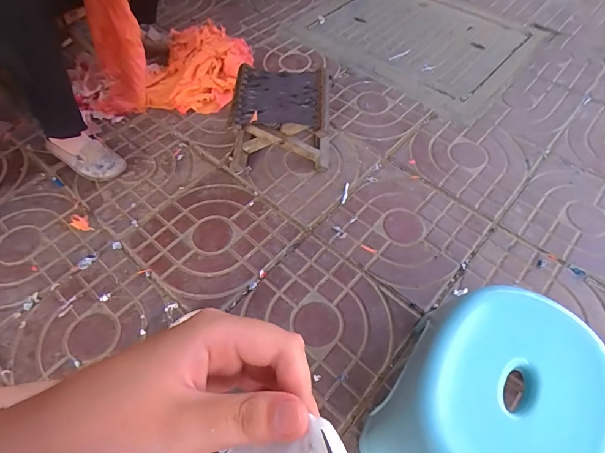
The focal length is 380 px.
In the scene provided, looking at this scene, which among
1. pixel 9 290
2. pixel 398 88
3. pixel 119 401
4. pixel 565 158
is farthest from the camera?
pixel 398 88

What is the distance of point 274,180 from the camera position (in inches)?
38.53

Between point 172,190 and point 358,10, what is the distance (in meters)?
0.826

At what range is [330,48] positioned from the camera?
3.858 feet

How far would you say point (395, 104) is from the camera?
1088 millimetres

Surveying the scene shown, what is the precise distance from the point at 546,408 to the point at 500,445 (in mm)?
74

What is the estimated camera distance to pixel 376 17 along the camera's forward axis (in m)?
1.204

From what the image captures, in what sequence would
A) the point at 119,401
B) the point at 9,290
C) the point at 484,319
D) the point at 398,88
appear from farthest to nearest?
the point at 398,88
the point at 9,290
the point at 484,319
the point at 119,401

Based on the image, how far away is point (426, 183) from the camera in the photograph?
961 millimetres

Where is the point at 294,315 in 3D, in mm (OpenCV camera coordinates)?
(-16, 185, 795)

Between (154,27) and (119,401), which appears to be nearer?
(119,401)

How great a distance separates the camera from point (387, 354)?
29.29 inches

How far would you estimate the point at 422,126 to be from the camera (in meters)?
1.051

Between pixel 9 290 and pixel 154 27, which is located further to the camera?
pixel 154 27

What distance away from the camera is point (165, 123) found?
1.064 meters

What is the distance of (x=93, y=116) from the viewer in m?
0.997

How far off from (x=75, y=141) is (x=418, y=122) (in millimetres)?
875

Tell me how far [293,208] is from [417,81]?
1.790 ft

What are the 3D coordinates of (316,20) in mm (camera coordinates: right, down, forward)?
(45, -651, 1207)

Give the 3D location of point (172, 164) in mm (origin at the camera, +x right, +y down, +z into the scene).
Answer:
(-342, -163, 1009)

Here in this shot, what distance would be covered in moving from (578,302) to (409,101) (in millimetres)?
651

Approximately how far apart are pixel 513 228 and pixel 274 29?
89.4 centimetres
